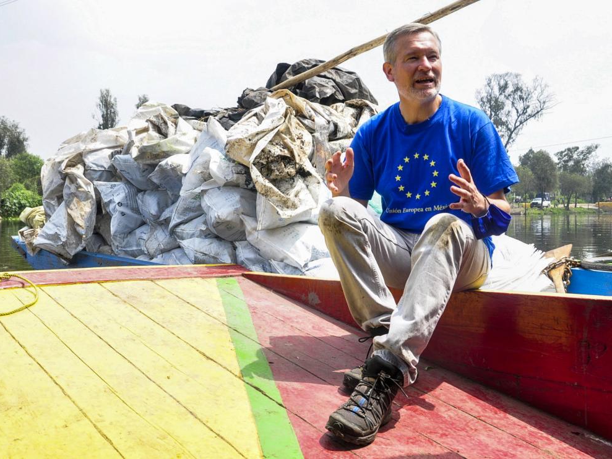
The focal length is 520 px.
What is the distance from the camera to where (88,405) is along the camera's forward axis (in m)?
1.20

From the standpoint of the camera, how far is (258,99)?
14.1 ft

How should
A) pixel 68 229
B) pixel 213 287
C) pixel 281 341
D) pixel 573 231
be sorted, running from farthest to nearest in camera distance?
pixel 573 231
pixel 68 229
pixel 213 287
pixel 281 341

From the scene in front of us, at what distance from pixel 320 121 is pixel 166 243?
1.36 m

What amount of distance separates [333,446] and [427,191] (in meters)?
0.90

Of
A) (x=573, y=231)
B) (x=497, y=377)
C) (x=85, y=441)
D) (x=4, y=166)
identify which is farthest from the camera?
(x=4, y=166)

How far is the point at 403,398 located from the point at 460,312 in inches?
13.8

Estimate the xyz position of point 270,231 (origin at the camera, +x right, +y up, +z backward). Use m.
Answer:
(-0.21, -0.01, -3.11)

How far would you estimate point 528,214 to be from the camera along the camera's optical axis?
38.6 m

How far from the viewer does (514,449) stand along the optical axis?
116cm

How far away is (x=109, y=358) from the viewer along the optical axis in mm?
1492

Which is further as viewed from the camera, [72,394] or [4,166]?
[4,166]

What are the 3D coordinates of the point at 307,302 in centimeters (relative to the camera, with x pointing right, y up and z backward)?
(1, -33, -232)

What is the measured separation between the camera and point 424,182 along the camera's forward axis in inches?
67.7

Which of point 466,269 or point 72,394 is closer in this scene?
point 72,394

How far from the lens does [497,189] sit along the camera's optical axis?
1576 mm

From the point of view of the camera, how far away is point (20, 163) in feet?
134

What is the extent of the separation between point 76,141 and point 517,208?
43616 mm

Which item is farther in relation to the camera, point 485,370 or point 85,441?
point 485,370

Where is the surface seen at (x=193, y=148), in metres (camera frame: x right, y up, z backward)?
(-0.80, 0.58, -3.71)

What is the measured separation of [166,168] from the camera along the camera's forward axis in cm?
368

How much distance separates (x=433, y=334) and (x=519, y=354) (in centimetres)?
33

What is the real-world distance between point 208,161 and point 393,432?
2477 millimetres
